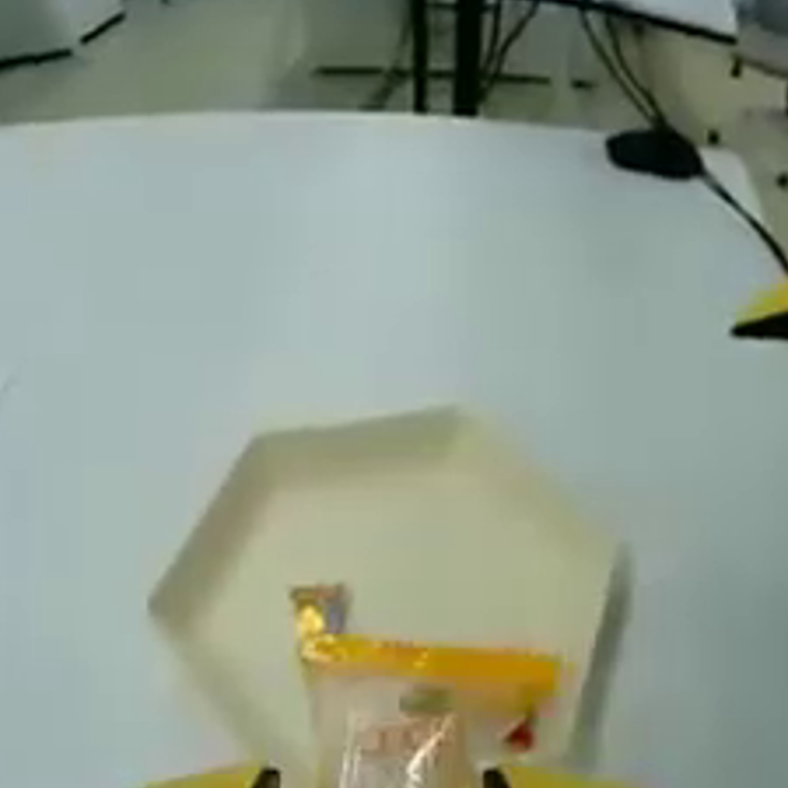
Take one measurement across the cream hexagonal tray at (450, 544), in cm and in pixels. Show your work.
Real size: about 21.6 cm
Edges: (155, 594), (610, 581)
Apparent size = sqrt((610 - 155)^2 + (594 - 581)^2) = 455 px
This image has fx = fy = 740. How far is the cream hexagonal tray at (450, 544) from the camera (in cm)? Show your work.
Distance from the camera = focal length * real size / apparent size = 740 * 21.6 / 455 = 35.1 cm
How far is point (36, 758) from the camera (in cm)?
30.9
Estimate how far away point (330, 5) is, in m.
2.211
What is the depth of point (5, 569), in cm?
38.3
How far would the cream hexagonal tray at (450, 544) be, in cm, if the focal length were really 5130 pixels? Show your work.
Distance from the camera = focal length * real size / apparent size = 5130 * 21.6 / 455 = 243.5 cm
